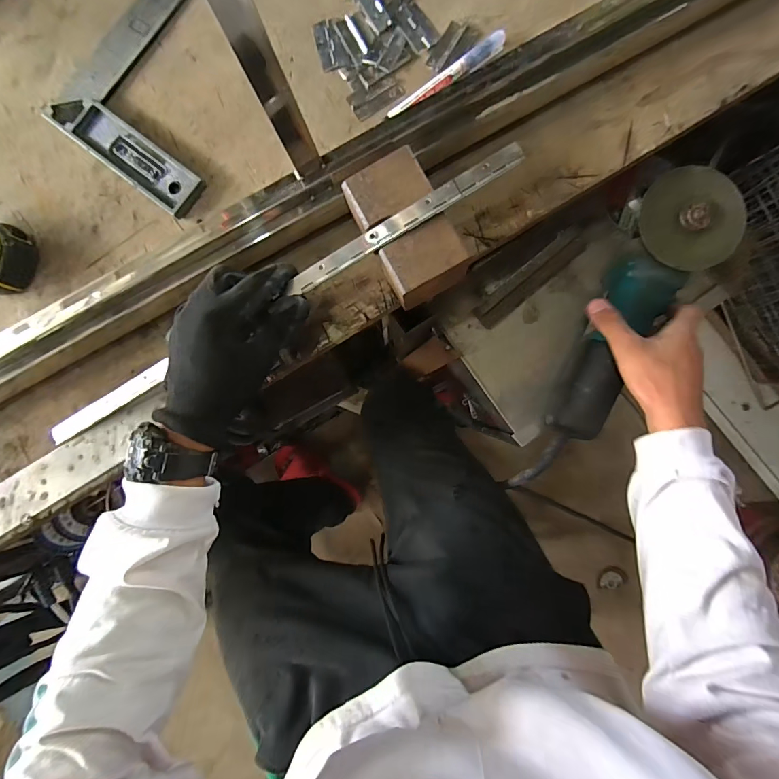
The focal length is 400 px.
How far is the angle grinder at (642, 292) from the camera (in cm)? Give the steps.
Edge pixels: (734, 181), (506, 487)
Real span ≈ 42.2 cm
Span in pixels = √((734 − 506)² + (487 − 181)²) = 382 px
Depth = focal length × real span ÷ span in pixels = 400 × 42.2 ÷ 382 = 44.2 cm
